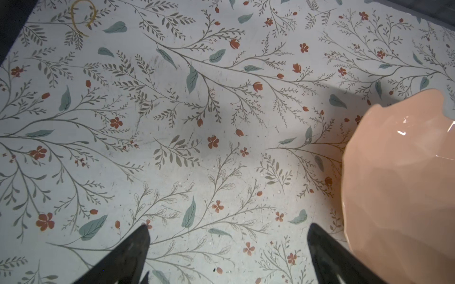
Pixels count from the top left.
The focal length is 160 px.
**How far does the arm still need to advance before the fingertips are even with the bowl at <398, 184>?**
approximately 121 mm

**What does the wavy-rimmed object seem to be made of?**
It looks like smooth, slightly shiny plastic or glazed ceramic.

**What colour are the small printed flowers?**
Reddish-orange

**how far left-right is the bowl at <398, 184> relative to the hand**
right: 255 mm

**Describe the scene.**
A light surface printed with leafy sprigs and small flowers fills most of the view. A bowl-like object with a wavy rim is partly visible on the right, and a thin yellowish ring shape is near the top left. Two dark gripper fingers reach in from the bottom edge.

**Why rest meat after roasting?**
Resting helps the meat hold on to its juices when it is sliced.

